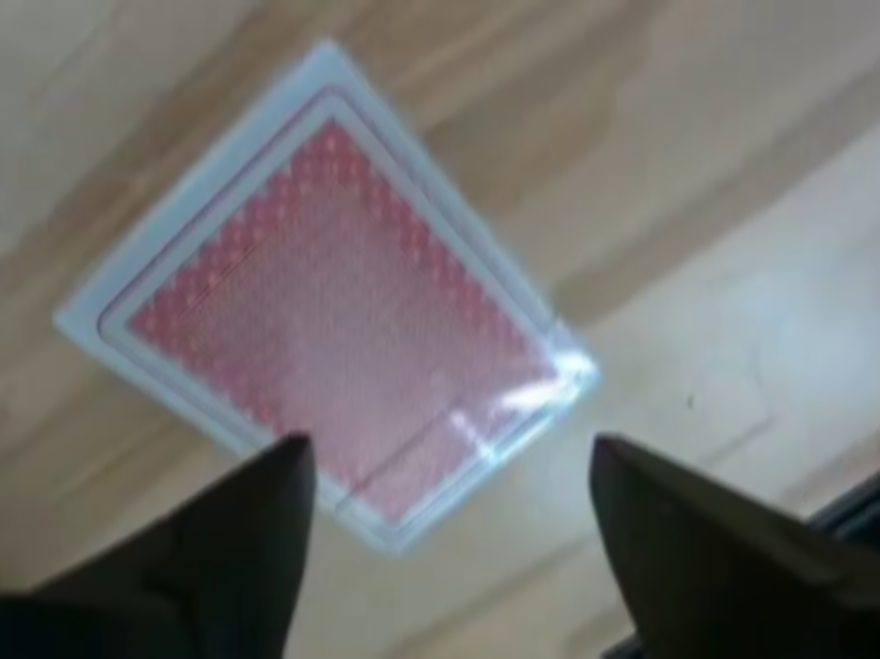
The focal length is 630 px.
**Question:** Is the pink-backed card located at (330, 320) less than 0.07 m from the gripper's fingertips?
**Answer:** yes

